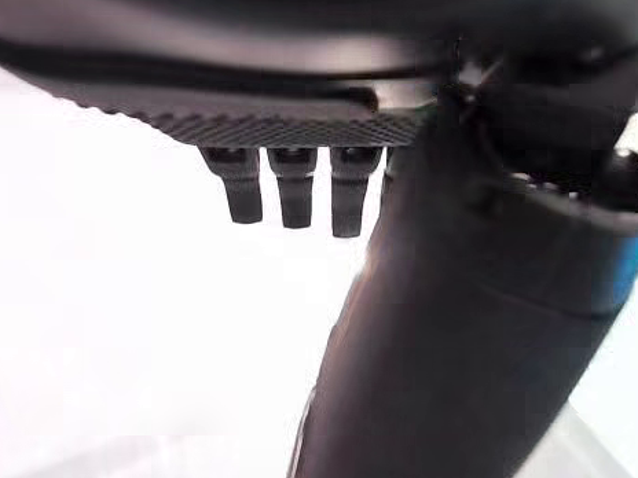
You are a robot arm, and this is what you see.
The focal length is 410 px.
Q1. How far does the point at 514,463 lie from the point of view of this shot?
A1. 6.4 centimeters.

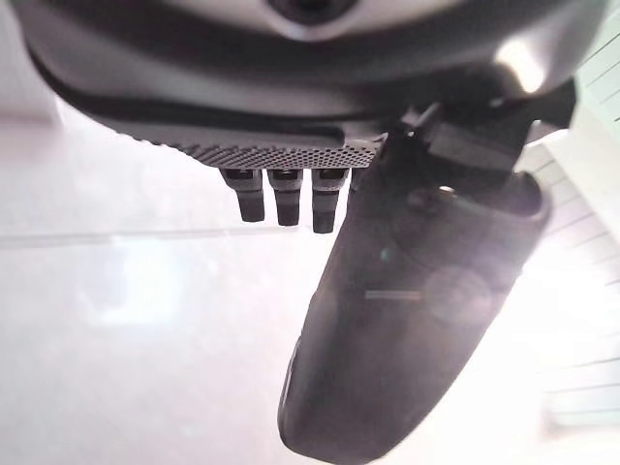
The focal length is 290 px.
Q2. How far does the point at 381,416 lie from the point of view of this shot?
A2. 7.6 centimeters.

